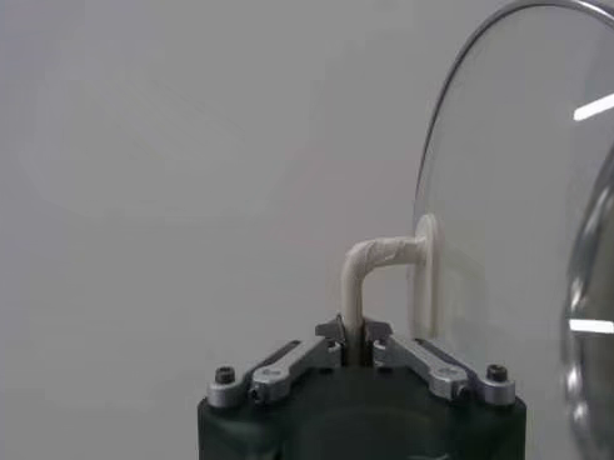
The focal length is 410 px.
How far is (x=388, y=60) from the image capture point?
0.603 meters

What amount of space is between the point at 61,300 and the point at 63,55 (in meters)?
0.399

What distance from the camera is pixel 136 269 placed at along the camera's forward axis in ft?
1.963

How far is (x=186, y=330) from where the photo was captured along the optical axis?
568 mm

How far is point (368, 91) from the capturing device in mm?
598

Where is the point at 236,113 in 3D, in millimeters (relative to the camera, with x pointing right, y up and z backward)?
(-104, 174, -621)

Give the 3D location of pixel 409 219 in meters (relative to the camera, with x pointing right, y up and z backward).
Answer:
(0.140, 0.014, -0.554)

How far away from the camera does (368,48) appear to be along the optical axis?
2.008 ft

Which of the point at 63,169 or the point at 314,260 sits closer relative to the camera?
the point at 314,260

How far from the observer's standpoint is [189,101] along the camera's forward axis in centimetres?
63.9

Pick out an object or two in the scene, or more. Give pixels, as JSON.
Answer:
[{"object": "glass disc", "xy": [513, 225]}]

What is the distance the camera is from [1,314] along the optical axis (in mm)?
617

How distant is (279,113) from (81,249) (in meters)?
0.353

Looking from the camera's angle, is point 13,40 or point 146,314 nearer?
point 146,314

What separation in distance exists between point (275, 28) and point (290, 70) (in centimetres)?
7.9

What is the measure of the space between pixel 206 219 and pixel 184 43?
293mm

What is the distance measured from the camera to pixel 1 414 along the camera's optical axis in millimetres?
587
